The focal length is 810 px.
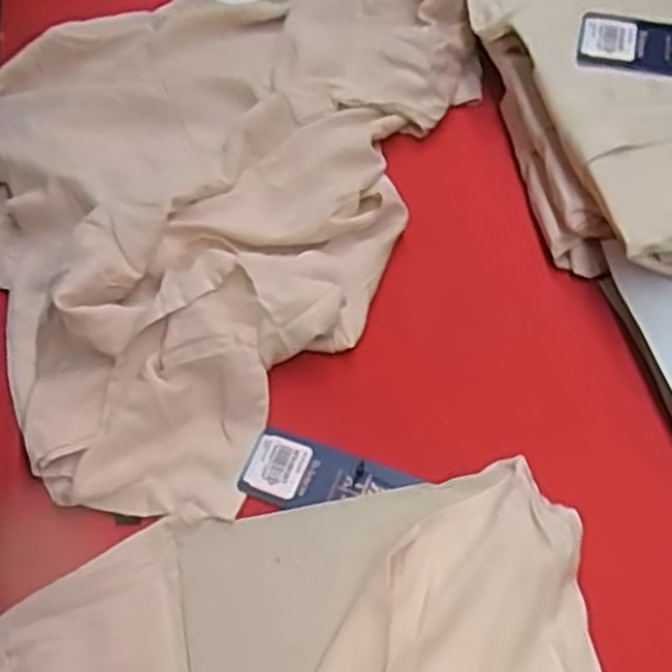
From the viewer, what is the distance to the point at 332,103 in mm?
616

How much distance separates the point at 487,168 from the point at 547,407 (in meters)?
0.188

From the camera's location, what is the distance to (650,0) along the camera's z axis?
0.573 meters

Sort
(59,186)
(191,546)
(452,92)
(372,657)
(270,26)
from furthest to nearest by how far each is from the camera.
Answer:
(270,26) > (452,92) > (59,186) > (191,546) > (372,657)

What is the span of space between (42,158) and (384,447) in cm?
31.7

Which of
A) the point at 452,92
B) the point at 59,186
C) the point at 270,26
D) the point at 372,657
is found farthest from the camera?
the point at 270,26

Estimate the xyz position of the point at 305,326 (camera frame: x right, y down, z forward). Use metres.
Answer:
(-0.020, -0.005, 0.491)

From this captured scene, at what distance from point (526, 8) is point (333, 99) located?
14.5 cm

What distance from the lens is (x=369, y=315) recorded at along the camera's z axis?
1.745 feet

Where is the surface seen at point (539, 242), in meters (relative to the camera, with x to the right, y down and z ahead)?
(0.136, -0.062, 0.560)

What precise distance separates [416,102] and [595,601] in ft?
1.219

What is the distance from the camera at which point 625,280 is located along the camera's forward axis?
0.529 meters

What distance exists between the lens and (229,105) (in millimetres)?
635

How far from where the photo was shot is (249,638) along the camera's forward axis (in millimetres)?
414

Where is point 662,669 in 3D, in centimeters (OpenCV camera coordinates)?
(17.9, 18.5, 44.4)

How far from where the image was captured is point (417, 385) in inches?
20.26

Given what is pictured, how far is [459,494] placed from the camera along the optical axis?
46.0cm

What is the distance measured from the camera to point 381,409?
50.6 centimetres

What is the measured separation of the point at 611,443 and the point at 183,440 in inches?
10.11

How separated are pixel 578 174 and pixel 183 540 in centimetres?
31.9

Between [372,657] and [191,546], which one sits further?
[191,546]
